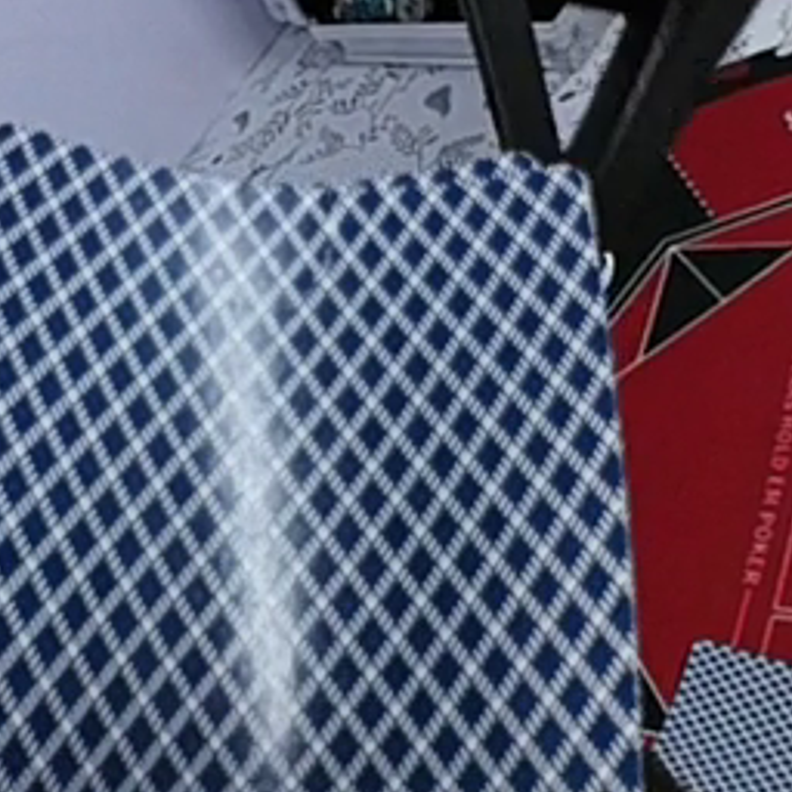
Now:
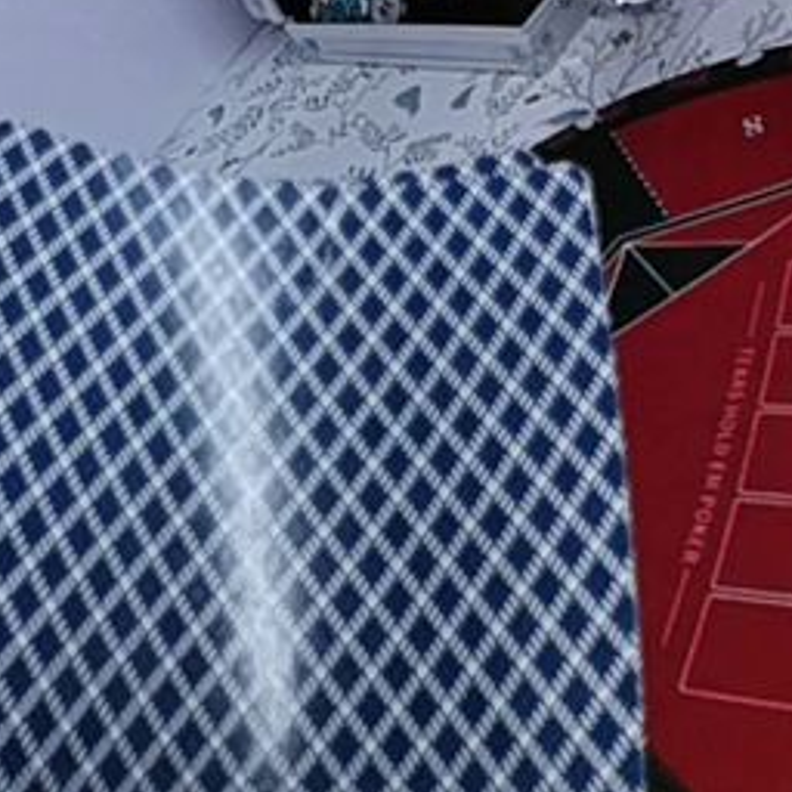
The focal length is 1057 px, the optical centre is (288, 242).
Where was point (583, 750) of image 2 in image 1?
on the gripper
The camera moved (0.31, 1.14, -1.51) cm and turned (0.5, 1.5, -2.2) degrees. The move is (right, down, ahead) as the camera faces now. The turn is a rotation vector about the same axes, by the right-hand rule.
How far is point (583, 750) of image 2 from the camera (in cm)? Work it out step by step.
Match in image 1: it moves with the camera, so can't triangulate
Depth ≈ 7.1 cm
